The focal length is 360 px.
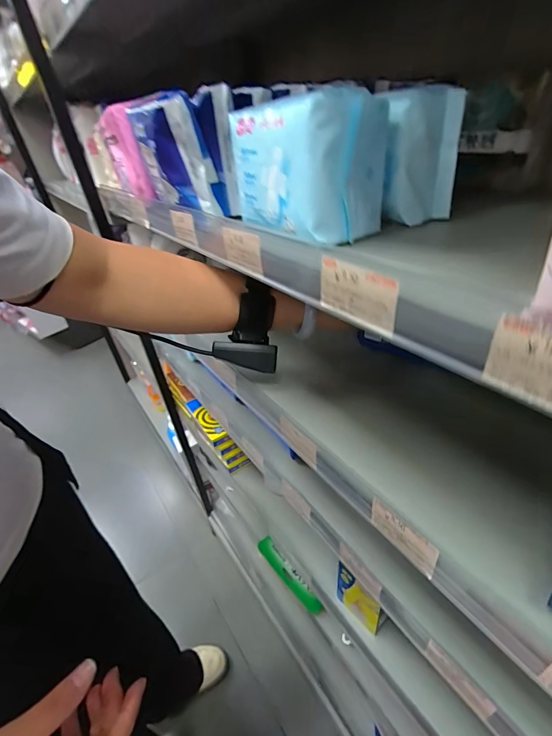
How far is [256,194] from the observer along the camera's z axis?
0.28 metres

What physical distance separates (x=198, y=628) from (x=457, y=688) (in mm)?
880

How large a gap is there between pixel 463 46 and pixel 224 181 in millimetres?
527

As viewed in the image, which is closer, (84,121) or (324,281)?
(324,281)

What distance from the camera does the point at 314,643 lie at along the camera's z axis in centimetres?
76.7

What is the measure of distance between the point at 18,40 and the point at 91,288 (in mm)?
851

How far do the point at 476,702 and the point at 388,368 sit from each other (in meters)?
0.30

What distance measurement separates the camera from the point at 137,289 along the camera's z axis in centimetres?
33.3

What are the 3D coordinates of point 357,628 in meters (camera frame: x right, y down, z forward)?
(0.107, 0.341, 0.460)

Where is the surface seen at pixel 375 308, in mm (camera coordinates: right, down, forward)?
(52, -31, 185)

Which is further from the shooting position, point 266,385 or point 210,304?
point 266,385

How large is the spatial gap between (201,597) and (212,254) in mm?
1057

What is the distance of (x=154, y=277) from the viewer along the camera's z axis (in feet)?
1.11

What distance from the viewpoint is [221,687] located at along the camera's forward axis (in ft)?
2.78

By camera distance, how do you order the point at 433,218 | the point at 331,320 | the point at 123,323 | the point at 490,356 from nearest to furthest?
the point at 490,356, the point at 433,218, the point at 123,323, the point at 331,320

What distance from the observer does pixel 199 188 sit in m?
0.33

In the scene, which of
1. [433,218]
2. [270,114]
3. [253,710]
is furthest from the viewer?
[253,710]

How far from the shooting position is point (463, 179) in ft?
1.28

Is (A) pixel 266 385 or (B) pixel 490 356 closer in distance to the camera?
(B) pixel 490 356

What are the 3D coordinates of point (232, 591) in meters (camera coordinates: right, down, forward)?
(-0.125, 0.648, 1.025)

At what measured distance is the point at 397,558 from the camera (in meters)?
0.36

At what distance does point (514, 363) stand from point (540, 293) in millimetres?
27

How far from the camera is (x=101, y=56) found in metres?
0.65
